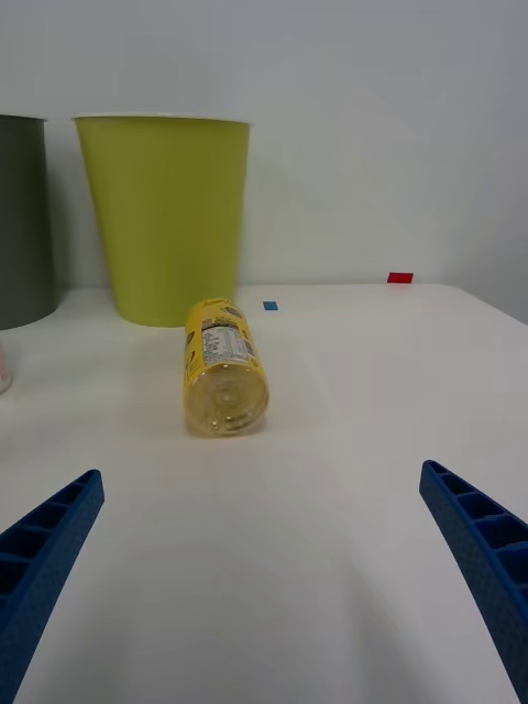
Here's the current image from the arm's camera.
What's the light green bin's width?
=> The span of the light green bin from edge to edge is 6.7 inches.
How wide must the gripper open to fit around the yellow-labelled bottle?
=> The width of the yellow-labelled bottle is 2.3 inches.
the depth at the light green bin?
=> The camera's distance to the light green bin comes out to 18.4 inches.
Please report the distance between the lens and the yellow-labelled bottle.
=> The yellow-labelled bottle has a depth from the camera of 12.1 inches.
